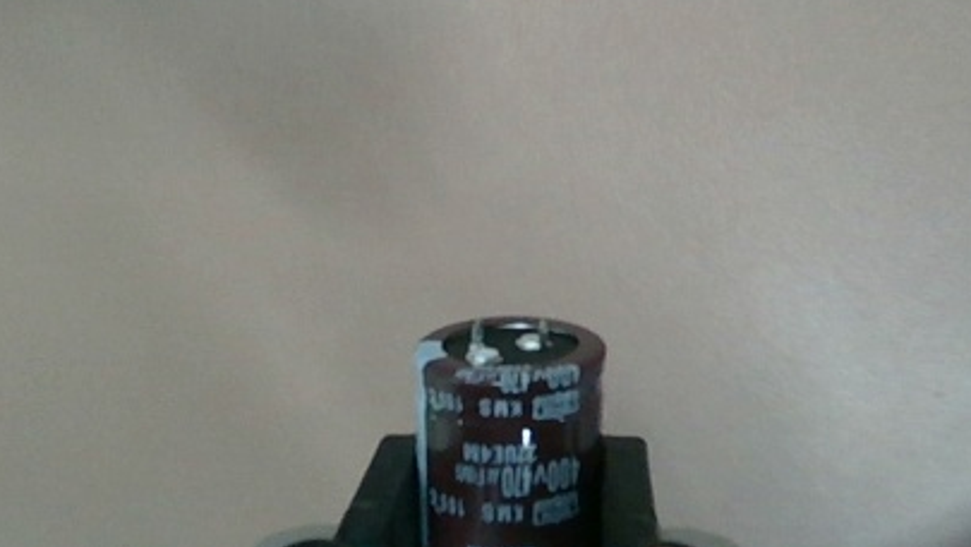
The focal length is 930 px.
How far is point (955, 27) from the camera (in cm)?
25.9
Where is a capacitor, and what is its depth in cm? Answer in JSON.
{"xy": [509, 437], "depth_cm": 13.4}
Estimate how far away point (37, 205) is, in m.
0.259
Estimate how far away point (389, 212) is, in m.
0.263
